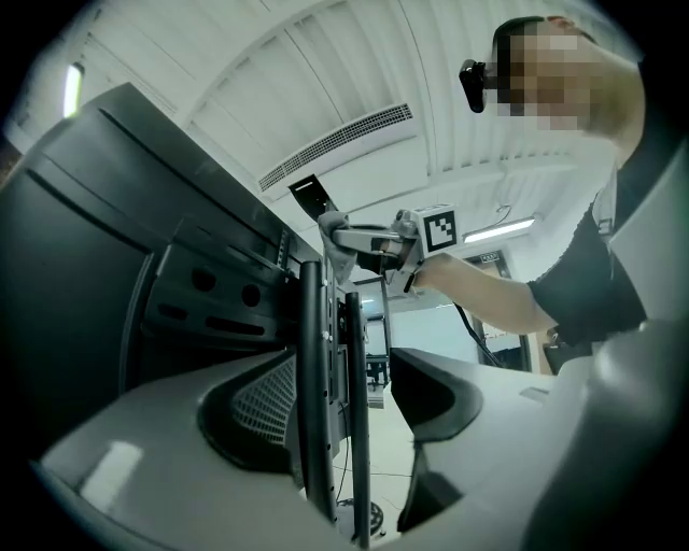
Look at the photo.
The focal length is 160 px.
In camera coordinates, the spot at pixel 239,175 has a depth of 142.3 cm.
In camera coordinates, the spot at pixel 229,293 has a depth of 17.5 cm.
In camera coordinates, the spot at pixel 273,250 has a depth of 38.3 cm.
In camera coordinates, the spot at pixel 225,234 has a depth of 26.2 cm.
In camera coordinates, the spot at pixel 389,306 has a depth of 342.7 cm.
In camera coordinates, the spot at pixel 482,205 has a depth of 189.3 cm.
